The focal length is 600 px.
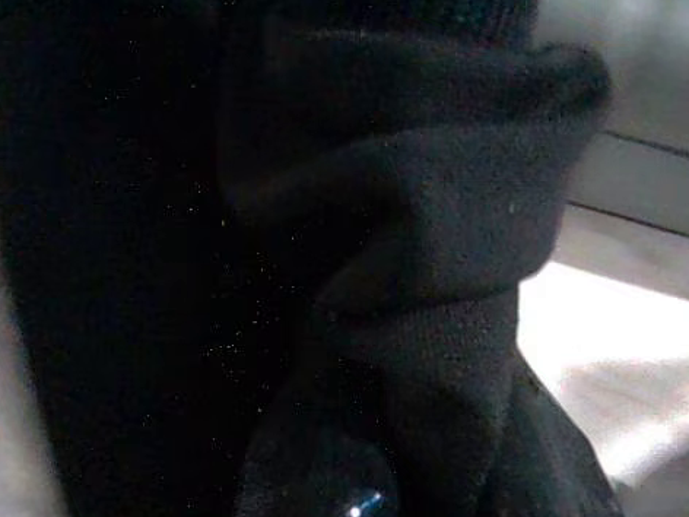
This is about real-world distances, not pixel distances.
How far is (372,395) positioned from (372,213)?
0.02 m

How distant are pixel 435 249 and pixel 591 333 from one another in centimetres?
98.0

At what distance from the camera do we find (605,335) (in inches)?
37.21

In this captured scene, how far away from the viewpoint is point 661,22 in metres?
0.80

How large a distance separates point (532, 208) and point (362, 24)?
2.4 cm

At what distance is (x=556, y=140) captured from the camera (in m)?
0.06

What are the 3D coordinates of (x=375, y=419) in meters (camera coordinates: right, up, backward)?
(0.003, -0.017, -0.060)

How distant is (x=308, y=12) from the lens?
61mm

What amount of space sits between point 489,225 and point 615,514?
0.105 feet

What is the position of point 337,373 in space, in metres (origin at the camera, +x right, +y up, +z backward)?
(-0.001, -0.012, -0.063)

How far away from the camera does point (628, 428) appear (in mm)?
850

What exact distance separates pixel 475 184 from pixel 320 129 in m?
0.02

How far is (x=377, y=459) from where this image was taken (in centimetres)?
5.7

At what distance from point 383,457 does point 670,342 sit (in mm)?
1031

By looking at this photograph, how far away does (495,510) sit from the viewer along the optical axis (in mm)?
56

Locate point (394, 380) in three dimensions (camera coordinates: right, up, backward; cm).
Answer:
(0.5, -1.2, -5.8)

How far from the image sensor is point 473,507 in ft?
0.19

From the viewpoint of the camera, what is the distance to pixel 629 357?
923 millimetres
